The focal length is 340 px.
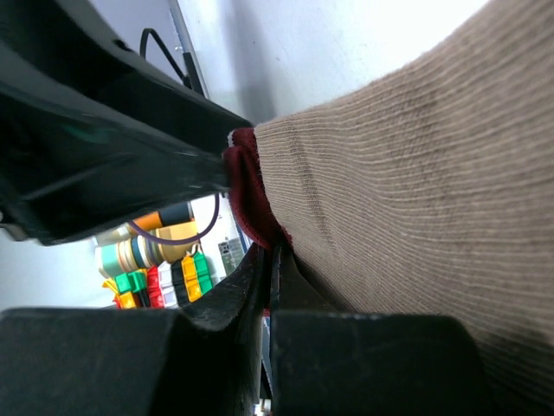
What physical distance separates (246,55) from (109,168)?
0.078m

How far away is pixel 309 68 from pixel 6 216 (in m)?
0.139

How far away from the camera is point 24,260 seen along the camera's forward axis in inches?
100.69

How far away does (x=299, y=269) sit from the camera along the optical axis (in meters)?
0.128

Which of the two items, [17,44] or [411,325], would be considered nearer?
[411,325]

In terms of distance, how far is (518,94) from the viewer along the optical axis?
0.037 m

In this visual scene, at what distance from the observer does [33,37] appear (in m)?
0.152

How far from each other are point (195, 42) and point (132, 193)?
0.969 ft

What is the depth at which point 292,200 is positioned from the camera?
11.2 centimetres

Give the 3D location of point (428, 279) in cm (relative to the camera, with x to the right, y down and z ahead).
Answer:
(2.6, 1.3, 6.1)

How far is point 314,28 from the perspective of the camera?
80mm

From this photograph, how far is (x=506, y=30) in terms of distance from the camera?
0.036 meters

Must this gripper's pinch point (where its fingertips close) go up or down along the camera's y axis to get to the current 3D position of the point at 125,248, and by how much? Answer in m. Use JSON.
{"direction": "down", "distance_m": 0.287}

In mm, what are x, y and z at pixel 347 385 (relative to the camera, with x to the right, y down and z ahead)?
(6, 16, 30)

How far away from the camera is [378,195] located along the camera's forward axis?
0.068 m

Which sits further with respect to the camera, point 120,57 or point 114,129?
point 120,57

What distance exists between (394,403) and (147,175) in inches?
4.85

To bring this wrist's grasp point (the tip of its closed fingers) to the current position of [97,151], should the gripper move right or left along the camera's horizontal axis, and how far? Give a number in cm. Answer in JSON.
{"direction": "left", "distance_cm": 6.6}

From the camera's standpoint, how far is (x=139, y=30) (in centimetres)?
59.2

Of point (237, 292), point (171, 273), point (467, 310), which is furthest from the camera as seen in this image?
point (171, 273)

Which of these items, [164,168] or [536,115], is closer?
[536,115]

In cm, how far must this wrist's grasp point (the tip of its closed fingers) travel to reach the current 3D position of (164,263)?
246.6

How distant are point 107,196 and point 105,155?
2.0 cm

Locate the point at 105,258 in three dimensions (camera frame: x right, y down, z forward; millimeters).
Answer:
(-1298, 380, 2453)

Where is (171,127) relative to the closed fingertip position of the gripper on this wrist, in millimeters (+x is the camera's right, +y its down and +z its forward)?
(-48, -56, 12)

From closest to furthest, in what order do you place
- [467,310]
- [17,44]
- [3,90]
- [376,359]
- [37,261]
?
[376,359] < [467,310] < [3,90] < [17,44] < [37,261]

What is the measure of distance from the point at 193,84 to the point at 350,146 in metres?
0.401
